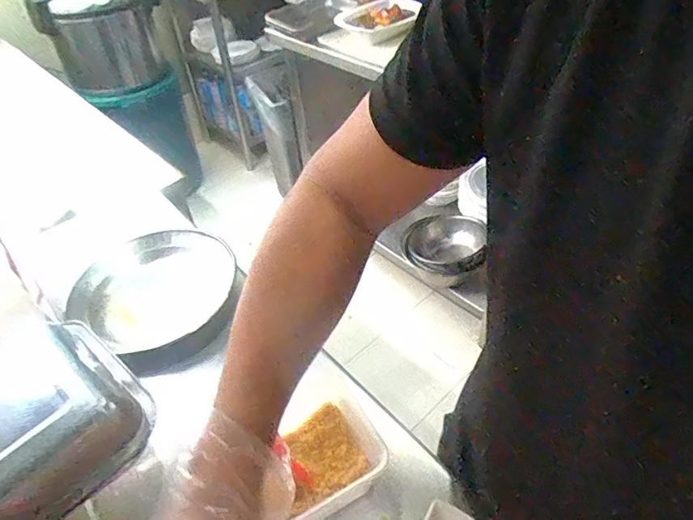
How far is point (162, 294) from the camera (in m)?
0.664
